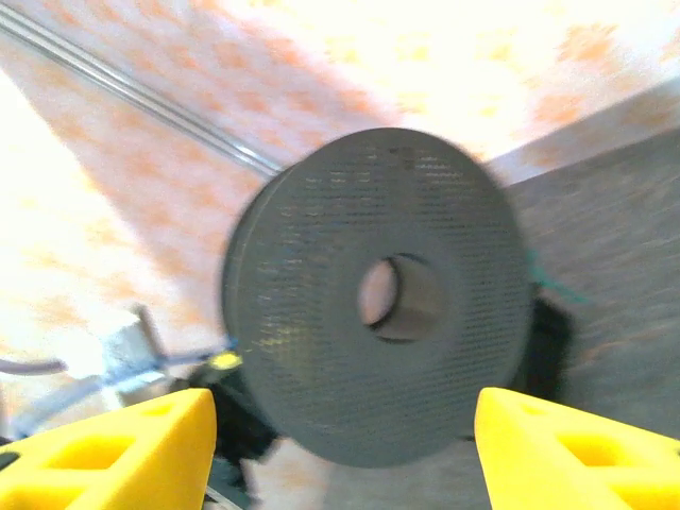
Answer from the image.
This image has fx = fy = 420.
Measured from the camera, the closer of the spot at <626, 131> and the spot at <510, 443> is the spot at <510, 443>.
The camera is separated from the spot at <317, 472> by 0.82 m.
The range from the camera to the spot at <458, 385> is 0.26 m.
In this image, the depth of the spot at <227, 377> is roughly 0.25 m.
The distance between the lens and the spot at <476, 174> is 0.26 m.
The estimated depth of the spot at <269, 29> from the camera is 0.55 m.
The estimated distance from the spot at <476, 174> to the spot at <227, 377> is 0.20 m.
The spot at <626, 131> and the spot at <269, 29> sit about 0.47 m from each other.
